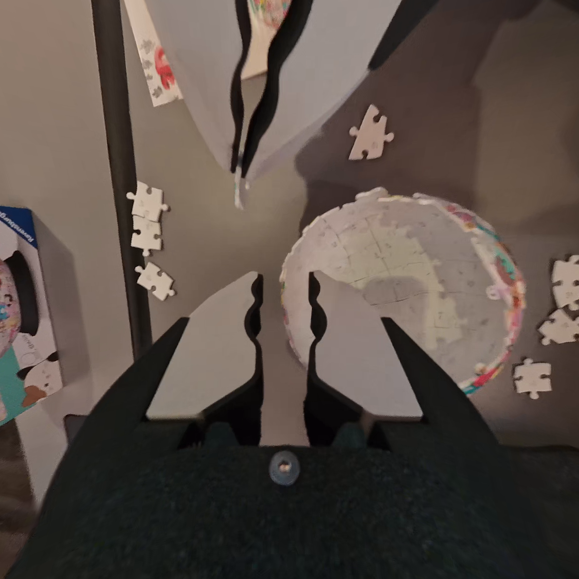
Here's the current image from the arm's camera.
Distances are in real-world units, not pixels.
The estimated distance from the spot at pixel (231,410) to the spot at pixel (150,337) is 23 centimetres.
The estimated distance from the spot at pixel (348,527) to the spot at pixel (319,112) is 11 centimetres.
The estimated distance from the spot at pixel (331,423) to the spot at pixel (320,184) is 19 centimetres.
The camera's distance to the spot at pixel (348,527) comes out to 4 centimetres.
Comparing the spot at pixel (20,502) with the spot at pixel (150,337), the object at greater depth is the spot at pixel (20,502).
